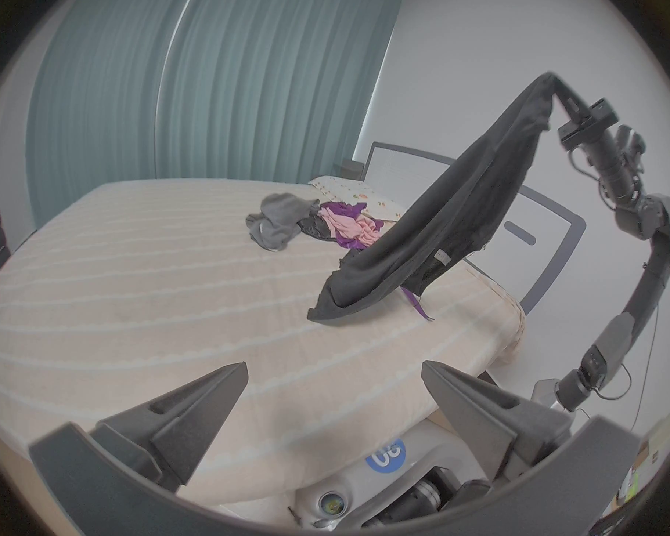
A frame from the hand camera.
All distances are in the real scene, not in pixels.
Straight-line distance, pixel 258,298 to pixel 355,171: 151.7 cm.
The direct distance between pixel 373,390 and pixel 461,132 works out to 121.0 cm.
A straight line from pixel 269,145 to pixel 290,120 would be 26.3 cm long.
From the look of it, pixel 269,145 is 134.2 cm from the camera.
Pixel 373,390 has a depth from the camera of 25.7 cm.
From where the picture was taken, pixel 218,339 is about 26.0 cm away.
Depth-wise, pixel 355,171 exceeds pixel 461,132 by 77.0 cm.
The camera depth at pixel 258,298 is 35.6 cm.
